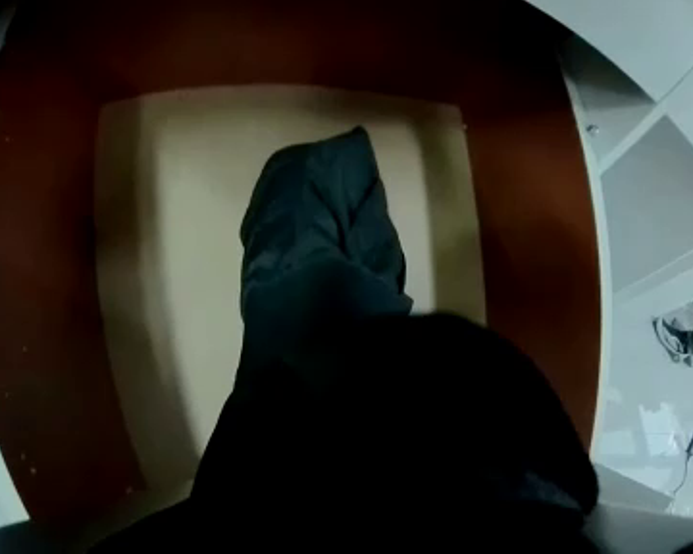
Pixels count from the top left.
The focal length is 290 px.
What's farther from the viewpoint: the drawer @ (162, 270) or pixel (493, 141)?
Pixel (493, 141) is farther.
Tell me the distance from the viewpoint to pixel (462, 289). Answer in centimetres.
Depth: 21.8 centimetres.
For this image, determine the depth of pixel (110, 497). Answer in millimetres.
102 millimetres.
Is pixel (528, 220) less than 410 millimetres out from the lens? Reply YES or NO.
YES
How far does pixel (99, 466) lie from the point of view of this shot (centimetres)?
Pixel (99, 466) sits about 10.3 centimetres away.
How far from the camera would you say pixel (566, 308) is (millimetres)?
The depth is 153 millimetres.
